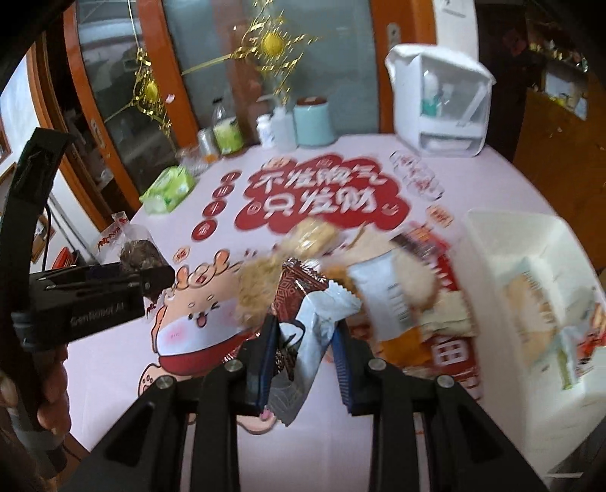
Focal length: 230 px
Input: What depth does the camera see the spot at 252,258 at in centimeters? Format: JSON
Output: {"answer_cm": 34.5}
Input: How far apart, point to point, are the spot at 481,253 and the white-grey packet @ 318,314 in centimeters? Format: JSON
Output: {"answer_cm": 19.8}
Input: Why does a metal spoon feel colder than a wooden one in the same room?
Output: Metal conducts heat away from your hand faster than wood does.
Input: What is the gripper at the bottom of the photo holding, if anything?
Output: It is holding a shiny brown and silver-white packet.
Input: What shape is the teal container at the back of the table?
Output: Roughly cylindrical
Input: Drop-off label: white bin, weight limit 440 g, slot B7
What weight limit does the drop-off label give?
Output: 440 g
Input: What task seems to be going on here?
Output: Picking up and sorting packets
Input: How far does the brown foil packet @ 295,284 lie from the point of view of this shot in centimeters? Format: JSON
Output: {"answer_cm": 12.6}
